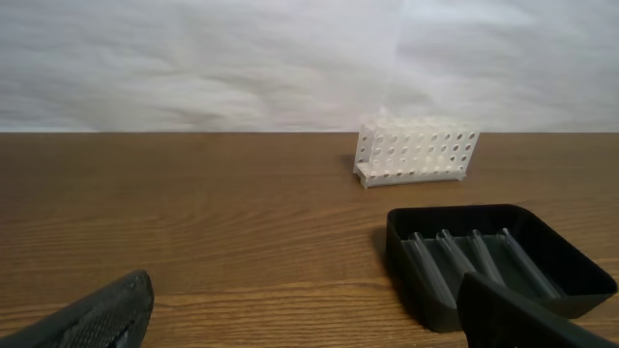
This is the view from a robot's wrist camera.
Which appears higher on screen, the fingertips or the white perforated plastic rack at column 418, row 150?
the white perforated plastic rack at column 418, row 150

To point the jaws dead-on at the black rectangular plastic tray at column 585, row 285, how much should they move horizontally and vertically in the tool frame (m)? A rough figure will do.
right: 0.27 meters / down: 0.16 meters

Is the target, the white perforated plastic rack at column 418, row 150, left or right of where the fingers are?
right

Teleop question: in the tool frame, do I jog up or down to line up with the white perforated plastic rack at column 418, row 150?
down

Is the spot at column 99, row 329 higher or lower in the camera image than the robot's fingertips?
lower

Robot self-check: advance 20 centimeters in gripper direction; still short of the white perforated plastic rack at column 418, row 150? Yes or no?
yes

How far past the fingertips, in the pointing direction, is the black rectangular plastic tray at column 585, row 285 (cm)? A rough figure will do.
16 centimeters

